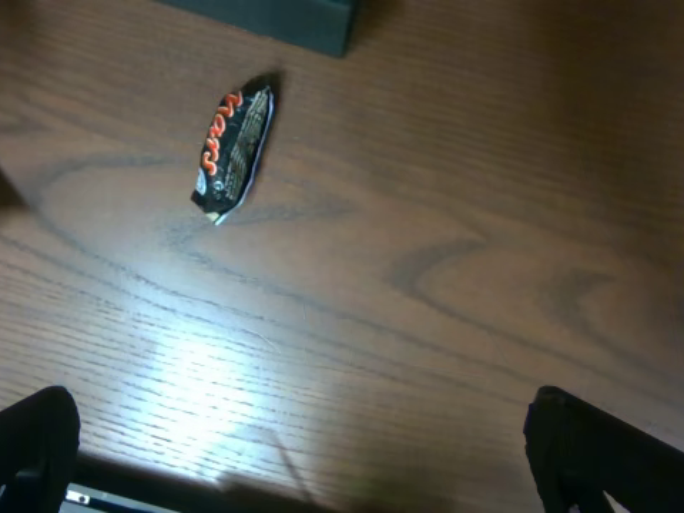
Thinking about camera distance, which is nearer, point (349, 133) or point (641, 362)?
point (349, 133)

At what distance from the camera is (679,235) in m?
0.290

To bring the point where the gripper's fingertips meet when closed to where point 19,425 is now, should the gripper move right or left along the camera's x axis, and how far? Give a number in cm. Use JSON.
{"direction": "left", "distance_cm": 4.4}

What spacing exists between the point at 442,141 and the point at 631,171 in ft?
0.366

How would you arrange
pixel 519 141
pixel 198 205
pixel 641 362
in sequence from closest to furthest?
pixel 198 205 → pixel 519 141 → pixel 641 362

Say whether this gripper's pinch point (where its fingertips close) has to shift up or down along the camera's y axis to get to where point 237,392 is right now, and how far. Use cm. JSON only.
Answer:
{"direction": "down", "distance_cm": 5.2}

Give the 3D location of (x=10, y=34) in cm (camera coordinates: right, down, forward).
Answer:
(-19.5, -13.1, 25.2)

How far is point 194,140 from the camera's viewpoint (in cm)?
26.7

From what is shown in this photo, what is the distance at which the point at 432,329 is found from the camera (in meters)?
0.289

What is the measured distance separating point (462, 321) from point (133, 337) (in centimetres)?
20.4

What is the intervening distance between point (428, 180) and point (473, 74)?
6.4 cm

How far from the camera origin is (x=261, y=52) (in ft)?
0.861

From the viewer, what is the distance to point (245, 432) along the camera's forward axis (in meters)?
0.292

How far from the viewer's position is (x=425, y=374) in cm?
29.3

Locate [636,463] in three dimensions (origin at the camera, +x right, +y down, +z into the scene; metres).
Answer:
(0.043, 0.030, 0.071)

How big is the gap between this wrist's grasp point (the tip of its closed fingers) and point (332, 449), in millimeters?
221

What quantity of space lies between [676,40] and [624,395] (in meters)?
0.209

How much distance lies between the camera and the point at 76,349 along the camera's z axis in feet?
0.914

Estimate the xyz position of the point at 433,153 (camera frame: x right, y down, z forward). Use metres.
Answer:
(0.053, -0.060, 0.276)

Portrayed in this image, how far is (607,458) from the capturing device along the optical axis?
7.7 centimetres

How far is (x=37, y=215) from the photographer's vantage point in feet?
0.875

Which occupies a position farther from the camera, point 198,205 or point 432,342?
point 432,342

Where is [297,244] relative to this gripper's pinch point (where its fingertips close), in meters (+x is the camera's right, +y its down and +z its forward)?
(-0.018, -0.042, 0.183)

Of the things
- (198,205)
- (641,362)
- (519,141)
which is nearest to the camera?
(198,205)

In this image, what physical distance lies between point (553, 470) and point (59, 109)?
0.297m

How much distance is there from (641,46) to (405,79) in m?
0.133
